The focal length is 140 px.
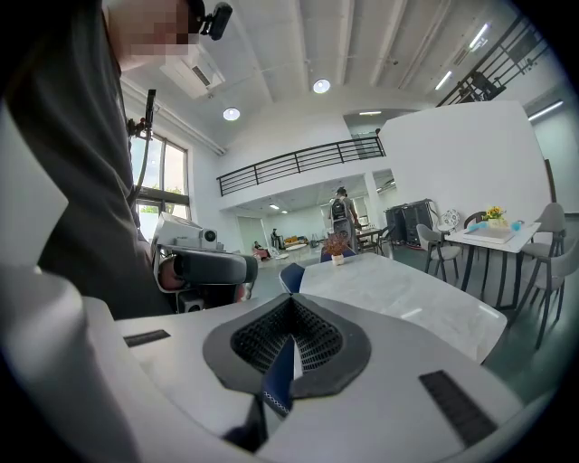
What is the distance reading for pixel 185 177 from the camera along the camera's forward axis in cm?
359.9

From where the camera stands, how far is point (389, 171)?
405.0 cm

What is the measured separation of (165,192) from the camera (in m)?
2.785

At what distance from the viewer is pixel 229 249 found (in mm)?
4873

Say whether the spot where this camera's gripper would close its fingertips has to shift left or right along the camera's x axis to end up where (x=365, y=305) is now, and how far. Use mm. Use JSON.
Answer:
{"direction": "right", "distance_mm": 315}

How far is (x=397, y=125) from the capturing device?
274.4 centimetres

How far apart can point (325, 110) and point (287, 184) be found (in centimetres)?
323.4

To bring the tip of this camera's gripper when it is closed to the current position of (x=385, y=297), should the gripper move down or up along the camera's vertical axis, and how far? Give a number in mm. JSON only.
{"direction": "down", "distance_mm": 249}

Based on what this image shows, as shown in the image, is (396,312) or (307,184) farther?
(307,184)

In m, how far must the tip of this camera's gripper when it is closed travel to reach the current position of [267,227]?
7.856

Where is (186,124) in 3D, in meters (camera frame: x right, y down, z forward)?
(-3.023, -2.983, 2.816)

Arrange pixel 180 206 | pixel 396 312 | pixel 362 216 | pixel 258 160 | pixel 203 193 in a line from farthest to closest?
pixel 362 216, pixel 258 160, pixel 203 193, pixel 180 206, pixel 396 312

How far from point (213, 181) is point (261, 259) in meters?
4.345

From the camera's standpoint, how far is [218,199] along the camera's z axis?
4711 mm

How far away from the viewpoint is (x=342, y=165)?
409.5cm

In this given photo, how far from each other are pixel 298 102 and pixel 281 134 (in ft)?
5.148

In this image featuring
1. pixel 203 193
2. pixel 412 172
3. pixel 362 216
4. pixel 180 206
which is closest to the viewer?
pixel 412 172

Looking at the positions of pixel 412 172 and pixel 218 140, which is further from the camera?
pixel 218 140

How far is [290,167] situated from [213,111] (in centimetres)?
360.0

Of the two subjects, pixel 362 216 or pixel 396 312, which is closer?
pixel 396 312

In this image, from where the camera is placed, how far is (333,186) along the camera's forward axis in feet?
16.641

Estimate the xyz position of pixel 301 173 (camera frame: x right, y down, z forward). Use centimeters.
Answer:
(34.5, -177.0, 429.6)

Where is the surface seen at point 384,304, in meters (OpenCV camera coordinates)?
(0.374, 0.308, 0.440)

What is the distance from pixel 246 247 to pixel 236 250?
1043mm

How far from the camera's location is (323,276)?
0.907m

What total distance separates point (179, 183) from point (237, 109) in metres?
2.870

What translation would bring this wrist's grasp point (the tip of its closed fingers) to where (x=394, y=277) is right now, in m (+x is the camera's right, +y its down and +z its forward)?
(0.563, 0.216, 0.500)
